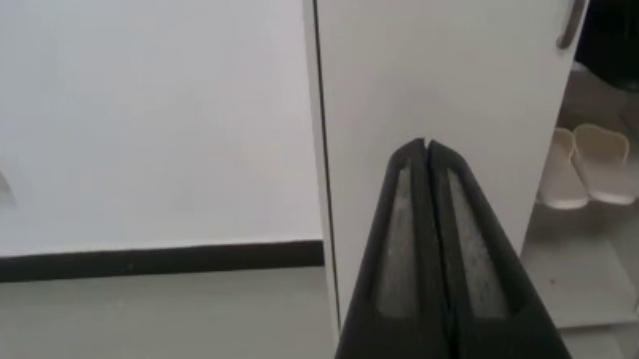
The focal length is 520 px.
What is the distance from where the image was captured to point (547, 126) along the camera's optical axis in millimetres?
580

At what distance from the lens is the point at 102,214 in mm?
1082

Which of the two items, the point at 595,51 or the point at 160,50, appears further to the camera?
the point at 160,50

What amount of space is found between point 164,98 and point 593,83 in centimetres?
73.2

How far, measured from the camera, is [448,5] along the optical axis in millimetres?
486

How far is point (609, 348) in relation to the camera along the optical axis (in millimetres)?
978

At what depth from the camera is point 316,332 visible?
1053mm

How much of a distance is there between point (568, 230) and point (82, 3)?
939 mm

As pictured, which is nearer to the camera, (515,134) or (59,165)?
(515,134)

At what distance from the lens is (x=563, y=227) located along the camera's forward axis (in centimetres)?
101.4

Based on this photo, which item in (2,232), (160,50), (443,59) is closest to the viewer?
(443,59)

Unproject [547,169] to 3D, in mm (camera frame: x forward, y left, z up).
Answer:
(784, -357, 15)

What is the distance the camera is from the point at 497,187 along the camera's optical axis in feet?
2.096

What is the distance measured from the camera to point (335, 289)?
29.35 inches

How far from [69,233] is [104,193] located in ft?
0.454

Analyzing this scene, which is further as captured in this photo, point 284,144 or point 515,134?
point 284,144

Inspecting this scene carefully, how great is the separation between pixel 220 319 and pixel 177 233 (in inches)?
7.69

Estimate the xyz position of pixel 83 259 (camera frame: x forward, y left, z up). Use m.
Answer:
(1.146, 0.479, -0.164)

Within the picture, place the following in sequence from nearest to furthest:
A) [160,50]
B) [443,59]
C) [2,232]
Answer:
[443,59]
[160,50]
[2,232]

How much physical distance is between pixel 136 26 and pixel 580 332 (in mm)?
976

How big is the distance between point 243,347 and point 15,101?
0.585 metres

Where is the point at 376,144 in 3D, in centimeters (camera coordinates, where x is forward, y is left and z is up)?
(58.8, -6.6, 4.0)

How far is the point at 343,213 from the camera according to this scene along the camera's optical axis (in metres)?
0.654
